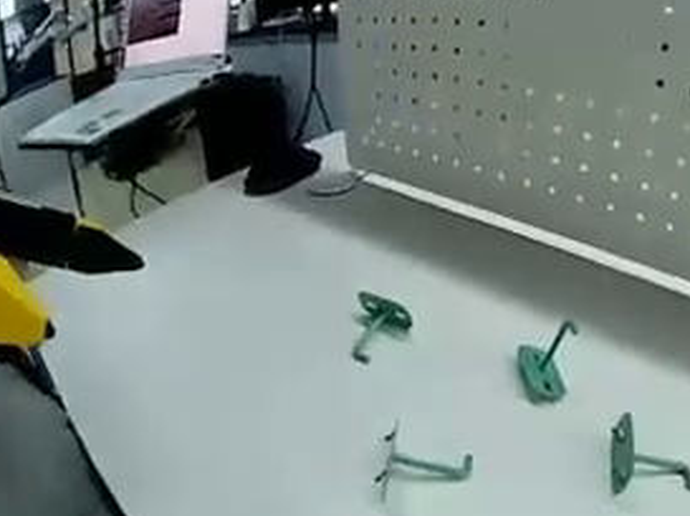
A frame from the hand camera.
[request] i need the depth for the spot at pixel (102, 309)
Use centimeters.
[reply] 45.8 cm, roughly.
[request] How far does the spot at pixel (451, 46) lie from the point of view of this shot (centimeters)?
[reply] It's about 43.0 cm away.
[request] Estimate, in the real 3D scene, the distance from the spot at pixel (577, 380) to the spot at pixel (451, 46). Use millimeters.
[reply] approx 298 mm
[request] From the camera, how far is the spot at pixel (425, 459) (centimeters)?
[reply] 26.1 cm, roughly.
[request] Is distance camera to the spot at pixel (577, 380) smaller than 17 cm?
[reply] No
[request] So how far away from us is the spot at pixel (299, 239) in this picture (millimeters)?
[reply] The spot at pixel (299, 239) sits about 502 mm away.
